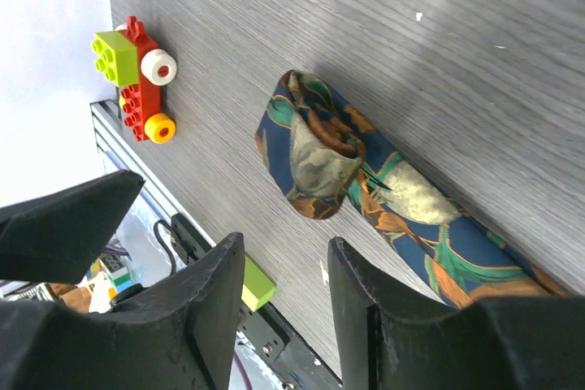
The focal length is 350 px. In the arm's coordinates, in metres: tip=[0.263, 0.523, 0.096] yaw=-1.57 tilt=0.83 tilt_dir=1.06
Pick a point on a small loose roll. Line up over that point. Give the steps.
Small loose roll: pixel (316, 154)
Spot straight below the gripper: (328, 216)
Offset right in the image ≈ -0.005 m
Offset up in the image ≈ 0.031 m
Image right, in the arm's axes = (cos(yaw), sin(yaw)) = (cos(-1.57), sin(-1.57)) = (0.001, -1.000)
Image up, in the arm's axes = (-sin(yaw), cos(yaw)) = (1.000, 0.001)
Move = offset right × image right + offset up × image up = -0.005 × (0.001, -1.000) + 0.031 × (1.000, 0.001) = (0.031, 0.005) m
New position = tip + move = (0.263, 0.523) + (0.031, 0.005) = (0.294, 0.528) m
Length of the move = √(0.031² + 0.005²) = 0.031 m
Lined up to begin with (within 0.02 m)? 0.031 ≥ 0.02, so no
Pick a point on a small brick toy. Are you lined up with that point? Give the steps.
Small brick toy: pixel (143, 73)
Spot straight below the gripper: (328, 216)
Offset right in the image ≈ -0.218 m
Offset up in the image ≈ 0.039 m
Image right, in the arm's axes = (cos(yaw), sin(yaw)) = (cos(-1.57), sin(-1.57)) = (0.001, -1.000)
Image up, in the arm's axes = (-sin(yaw), cos(yaw)) = (1.000, 0.001)
Move = offset right × image right + offset up × image up = -0.218 × (0.001, -1.000) + 0.039 × (1.000, 0.001) = (0.039, 0.218) m
New position = tip + move = (0.263, 0.523) + (0.039, 0.218) = (0.302, 0.741) m
Length of the move = √(0.039² + 0.218²) = 0.221 m
Lined up (within 0.02 m)? 0.221 ≥ 0.02, so no
